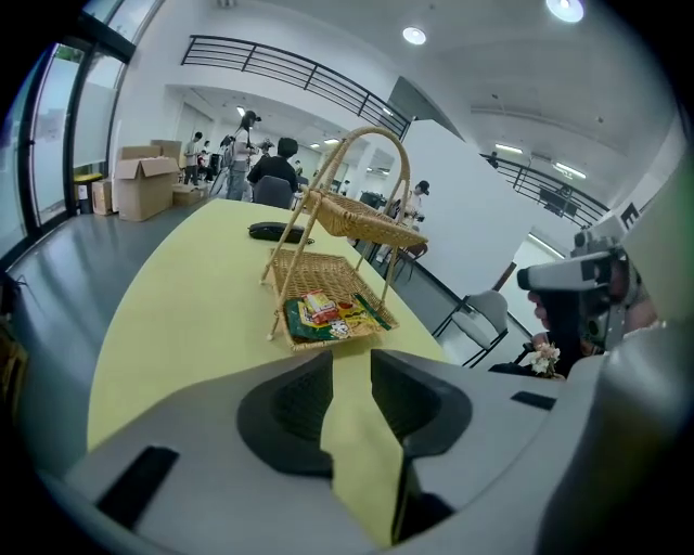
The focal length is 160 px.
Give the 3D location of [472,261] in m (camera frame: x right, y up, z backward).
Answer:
(2.314, 0.243, -2.663)

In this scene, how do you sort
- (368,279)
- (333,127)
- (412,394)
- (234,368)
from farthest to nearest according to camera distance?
(333,127) > (368,279) > (234,368) > (412,394)

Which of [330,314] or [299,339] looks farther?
[330,314]

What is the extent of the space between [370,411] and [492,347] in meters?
1.58

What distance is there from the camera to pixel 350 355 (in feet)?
0.91

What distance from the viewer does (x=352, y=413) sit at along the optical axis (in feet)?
0.63

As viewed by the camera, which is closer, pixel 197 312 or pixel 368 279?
pixel 197 312

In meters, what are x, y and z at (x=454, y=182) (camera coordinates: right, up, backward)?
(2.214, 1.932, -2.826)

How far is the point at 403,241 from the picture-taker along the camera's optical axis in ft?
0.76

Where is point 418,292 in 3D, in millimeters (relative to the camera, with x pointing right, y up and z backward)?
(1166, -296, -2648)

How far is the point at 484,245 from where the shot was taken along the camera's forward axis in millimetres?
2492

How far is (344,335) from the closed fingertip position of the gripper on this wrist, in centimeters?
13.5

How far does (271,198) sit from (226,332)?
182.1 cm

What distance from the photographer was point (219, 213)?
0.54 metres

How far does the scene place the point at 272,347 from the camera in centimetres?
23.3

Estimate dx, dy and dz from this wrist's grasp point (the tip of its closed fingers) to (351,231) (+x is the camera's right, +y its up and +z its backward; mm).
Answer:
(-5, 103, -72)

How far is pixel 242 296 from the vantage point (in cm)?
28.7

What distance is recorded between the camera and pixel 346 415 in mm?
187

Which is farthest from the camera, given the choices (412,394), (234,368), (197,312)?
(197,312)

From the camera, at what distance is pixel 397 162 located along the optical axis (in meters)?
4.02

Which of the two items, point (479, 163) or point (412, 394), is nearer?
point (412, 394)

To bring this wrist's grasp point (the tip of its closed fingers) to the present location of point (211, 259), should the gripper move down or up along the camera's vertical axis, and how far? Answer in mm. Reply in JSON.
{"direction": "up", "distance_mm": 90}

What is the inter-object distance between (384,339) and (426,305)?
7.713 feet

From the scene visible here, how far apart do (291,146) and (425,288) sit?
2985 millimetres

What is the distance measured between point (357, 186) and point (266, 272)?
4.72 m

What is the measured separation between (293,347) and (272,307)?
13.6 cm

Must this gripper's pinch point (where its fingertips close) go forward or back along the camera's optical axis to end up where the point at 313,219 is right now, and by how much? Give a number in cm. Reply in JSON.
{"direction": "forward", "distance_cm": 9.2}
